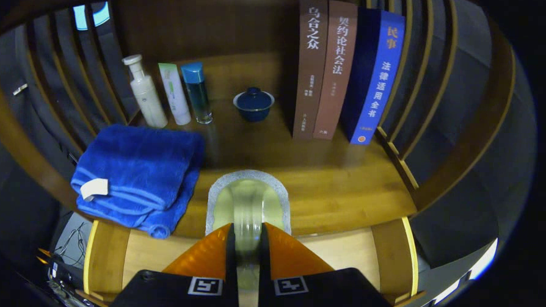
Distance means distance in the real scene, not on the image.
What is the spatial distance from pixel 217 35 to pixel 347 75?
10.50 inches

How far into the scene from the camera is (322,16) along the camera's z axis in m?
0.18

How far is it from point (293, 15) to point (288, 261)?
43.1 centimetres

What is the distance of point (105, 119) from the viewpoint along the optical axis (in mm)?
277

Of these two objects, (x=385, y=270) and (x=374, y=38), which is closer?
(x=374, y=38)

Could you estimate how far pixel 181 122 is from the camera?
380mm

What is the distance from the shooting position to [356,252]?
0.31m

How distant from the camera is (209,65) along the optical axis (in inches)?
14.74

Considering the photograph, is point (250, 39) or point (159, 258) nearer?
point (159, 258)

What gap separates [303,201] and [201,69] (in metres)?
0.28

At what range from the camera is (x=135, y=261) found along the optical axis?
26.3 cm

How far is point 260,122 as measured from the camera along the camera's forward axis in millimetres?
390

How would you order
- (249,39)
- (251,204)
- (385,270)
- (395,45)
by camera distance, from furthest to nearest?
(249,39) > (385,270) > (395,45) > (251,204)

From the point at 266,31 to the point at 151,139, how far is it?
31.7cm

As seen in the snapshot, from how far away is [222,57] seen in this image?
363 mm

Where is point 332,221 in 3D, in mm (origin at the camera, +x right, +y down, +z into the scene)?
(80, 102, 242)

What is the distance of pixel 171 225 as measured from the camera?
21.1cm

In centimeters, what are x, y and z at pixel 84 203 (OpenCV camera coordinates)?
(-26.6, 8.9, 18.1)

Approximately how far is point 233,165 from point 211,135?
0.10 m

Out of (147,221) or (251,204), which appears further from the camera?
(147,221)

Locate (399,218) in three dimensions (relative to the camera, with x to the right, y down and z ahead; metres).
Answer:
(0.193, 0.111, 0.240)

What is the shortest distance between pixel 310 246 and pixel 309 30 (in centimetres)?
39.0

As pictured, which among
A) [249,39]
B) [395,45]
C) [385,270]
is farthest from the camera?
[249,39]
